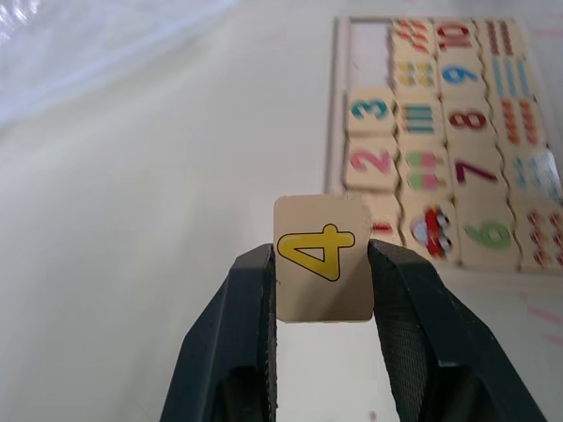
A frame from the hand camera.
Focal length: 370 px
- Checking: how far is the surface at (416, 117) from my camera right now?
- 22.1 cm.
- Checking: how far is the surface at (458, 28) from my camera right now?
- 25.3 cm.
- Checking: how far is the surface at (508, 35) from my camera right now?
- 24.8 cm.
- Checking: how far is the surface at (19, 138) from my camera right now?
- 24.0 cm.
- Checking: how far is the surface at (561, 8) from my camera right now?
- 26.0 cm.
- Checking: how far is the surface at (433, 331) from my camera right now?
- 6.3 cm.
